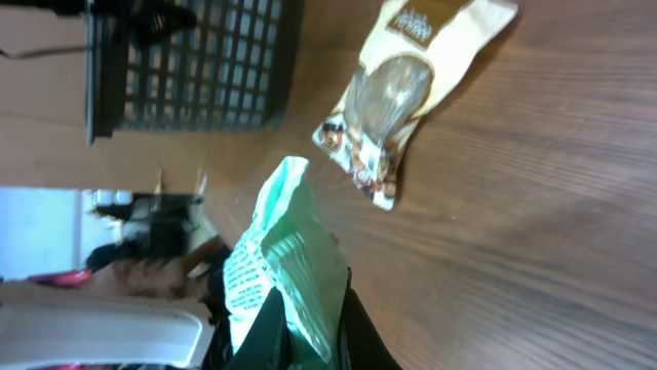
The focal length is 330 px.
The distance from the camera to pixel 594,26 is 23.5 cm.
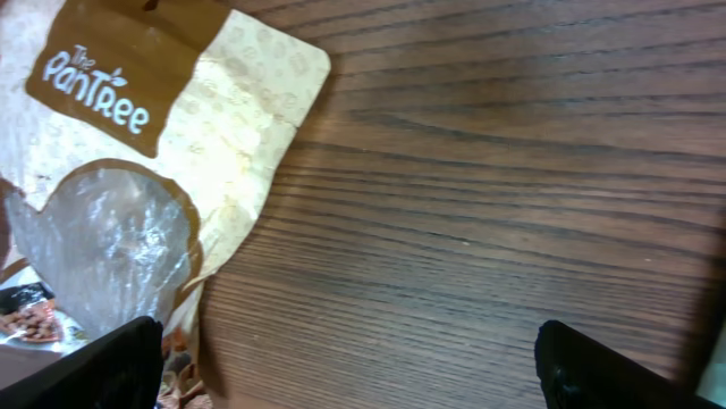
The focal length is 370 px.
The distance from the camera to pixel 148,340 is 8.8 cm.
